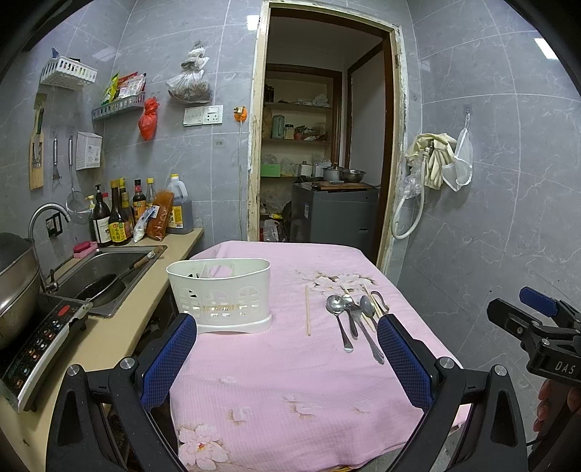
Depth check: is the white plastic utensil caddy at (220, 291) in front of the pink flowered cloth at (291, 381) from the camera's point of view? no
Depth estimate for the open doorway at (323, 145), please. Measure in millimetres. 2147
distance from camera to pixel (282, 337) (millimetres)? 396
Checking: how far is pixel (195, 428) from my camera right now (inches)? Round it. 8
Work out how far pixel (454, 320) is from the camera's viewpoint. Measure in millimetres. 748
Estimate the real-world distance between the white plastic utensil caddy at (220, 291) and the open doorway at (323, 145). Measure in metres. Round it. 2.21
